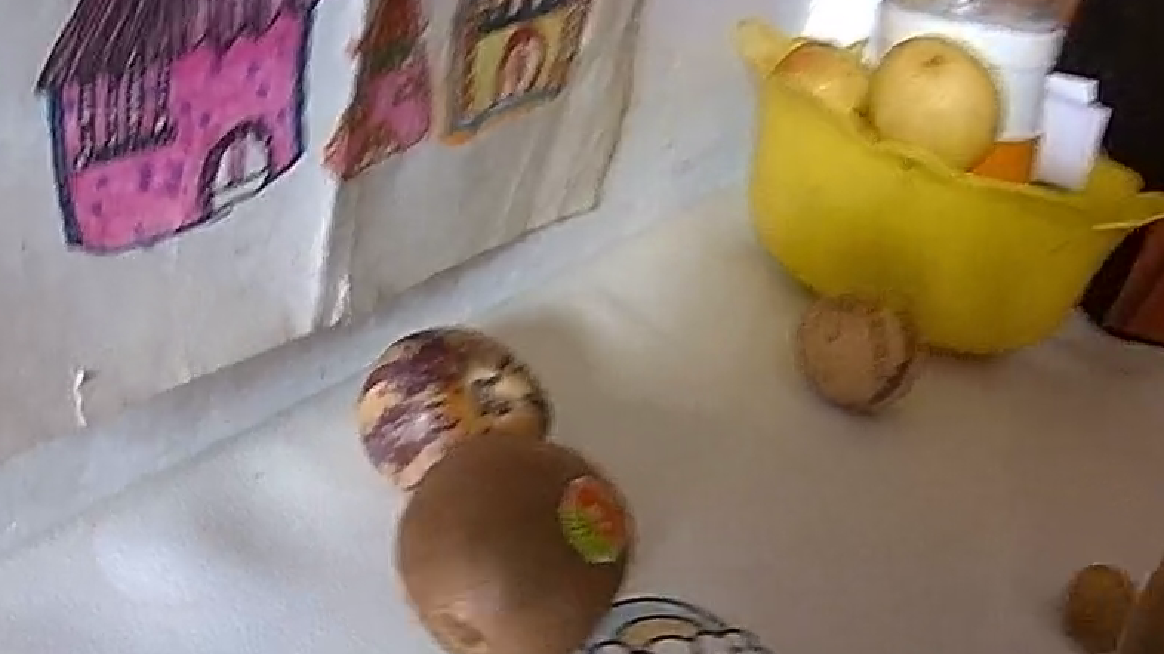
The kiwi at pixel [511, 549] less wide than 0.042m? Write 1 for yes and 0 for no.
0
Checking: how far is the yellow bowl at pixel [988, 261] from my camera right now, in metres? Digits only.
0.414
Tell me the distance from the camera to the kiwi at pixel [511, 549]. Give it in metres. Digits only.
0.246
